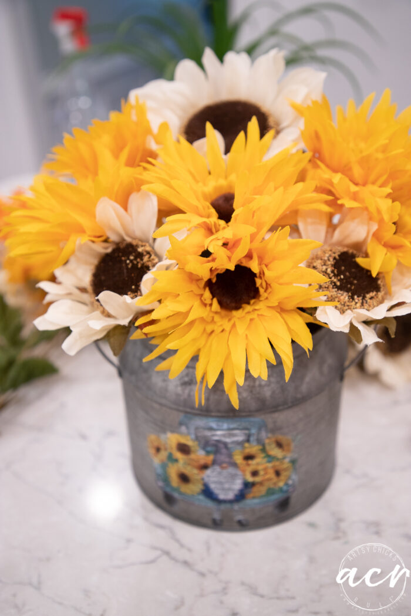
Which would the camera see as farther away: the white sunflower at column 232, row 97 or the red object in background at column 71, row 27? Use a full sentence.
For the white sunflower at column 232, row 97 versus the red object in background at column 71, row 27, the deeper object is the red object in background.

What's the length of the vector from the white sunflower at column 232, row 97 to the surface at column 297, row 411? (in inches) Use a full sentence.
The Euclidean distance from the white sunflower at column 232, row 97 to the surface at column 297, row 411 measures 9.8 inches.

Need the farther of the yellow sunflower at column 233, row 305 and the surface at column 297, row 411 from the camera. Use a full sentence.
Ranking the yellow sunflower at column 233, row 305 and the surface at column 297, row 411 by depth, the farther comes out as the surface at column 297, row 411.

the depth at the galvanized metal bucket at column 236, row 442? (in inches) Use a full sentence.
The galvanized metal bucket at column 236, row 442 is at a depth of 22.2 inches.

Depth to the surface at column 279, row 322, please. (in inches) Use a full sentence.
Measured from the camera, the surface at column 279, row 322 is 19.1 inches away.

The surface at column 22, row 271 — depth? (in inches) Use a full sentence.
The surface at column 22, row 271 lies at roughly 31.7 inches from the camera.

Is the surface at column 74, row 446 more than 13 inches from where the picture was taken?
yes

